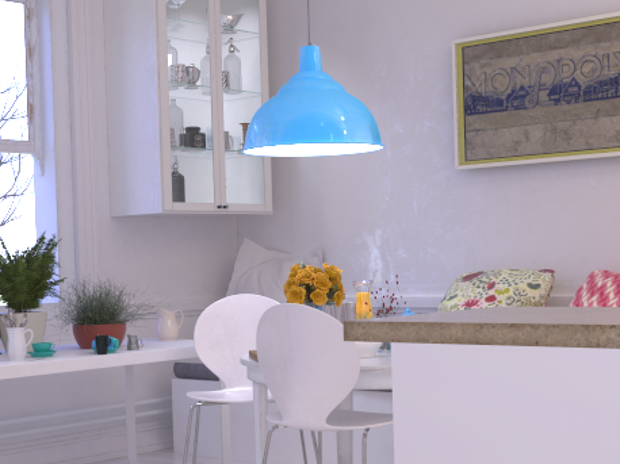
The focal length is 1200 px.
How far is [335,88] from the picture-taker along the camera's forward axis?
4.63 metres

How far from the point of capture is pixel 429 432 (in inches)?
99.7

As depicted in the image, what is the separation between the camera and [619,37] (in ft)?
17.5

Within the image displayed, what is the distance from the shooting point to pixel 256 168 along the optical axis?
6.47 metres

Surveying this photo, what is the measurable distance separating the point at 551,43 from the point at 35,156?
8.42ft

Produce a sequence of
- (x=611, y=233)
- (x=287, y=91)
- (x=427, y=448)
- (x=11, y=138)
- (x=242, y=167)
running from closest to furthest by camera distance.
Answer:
(x=427, y=448) < (x=287, y=91) < (x=611, y=233) < (x=11, y=138) < (x=242, y=167)

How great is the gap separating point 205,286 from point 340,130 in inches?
94.9

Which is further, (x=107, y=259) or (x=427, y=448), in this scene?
(x=107, y=259)

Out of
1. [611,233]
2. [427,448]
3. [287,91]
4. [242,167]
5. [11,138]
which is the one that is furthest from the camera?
[242,167]

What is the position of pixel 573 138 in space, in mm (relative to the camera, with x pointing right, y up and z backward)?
(1187, 419, -5462)

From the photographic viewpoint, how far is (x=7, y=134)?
5.91m

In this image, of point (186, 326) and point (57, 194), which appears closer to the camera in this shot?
point (57, 194)

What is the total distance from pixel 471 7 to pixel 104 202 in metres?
2.08

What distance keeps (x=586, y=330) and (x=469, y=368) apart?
280mm

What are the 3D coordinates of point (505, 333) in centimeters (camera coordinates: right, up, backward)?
(39, -20, -241)

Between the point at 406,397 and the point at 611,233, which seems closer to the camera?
the point at 406,397

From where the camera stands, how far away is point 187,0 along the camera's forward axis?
241 inches

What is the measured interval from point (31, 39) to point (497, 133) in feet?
7.71

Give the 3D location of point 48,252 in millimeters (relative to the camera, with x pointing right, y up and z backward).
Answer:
(-1116, -87, -5094)

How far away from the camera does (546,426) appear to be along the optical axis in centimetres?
235

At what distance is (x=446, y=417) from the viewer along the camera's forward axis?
2.51 meters

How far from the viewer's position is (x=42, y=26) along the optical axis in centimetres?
604

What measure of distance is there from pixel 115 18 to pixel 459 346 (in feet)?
13.5
